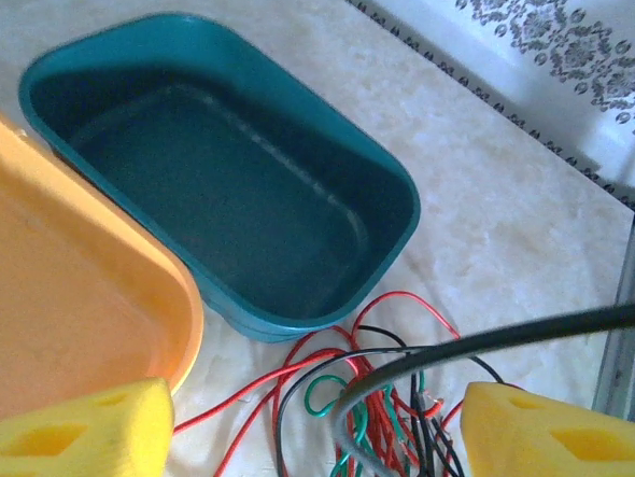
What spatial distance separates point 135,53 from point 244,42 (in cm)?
8.0

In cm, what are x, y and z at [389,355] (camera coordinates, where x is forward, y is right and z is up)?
(29.6, 5.0, -8.2)

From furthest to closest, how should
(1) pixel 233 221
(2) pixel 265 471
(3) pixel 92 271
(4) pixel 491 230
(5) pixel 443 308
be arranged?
(4) pixel 491 230 → (5) pixel 443 308 → (1) pixel 233 221 → (3) pixel 92 271 → (2) pixel 265 471

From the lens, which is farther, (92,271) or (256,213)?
(256,213)

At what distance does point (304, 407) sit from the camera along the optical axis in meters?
0.259

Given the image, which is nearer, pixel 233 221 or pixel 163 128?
pixel 233 221

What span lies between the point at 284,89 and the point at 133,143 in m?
0.120

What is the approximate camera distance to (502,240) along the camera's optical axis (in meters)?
0.391

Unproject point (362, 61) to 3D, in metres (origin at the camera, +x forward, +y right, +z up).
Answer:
(0.471, 0.049, 0.195)

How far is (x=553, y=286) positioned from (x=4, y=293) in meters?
0.417

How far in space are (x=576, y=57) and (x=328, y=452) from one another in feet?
1.675

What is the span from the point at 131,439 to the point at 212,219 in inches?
9.38

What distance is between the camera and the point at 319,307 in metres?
0.293

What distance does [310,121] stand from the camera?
0.323m

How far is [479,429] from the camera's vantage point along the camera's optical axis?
86 millimetres

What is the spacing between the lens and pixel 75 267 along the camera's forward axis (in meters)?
0.255

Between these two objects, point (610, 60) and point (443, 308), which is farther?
point (610, 60)

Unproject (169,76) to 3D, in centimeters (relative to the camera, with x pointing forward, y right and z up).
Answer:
(34.2, -12.0, 13.0)

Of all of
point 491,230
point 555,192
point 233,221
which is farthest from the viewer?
point 555,192

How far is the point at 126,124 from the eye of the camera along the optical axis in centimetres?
32.3

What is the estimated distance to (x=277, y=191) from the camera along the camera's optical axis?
13.20 inches

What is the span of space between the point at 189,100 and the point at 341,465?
29.7cm

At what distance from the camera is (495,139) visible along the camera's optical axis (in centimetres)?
47.2
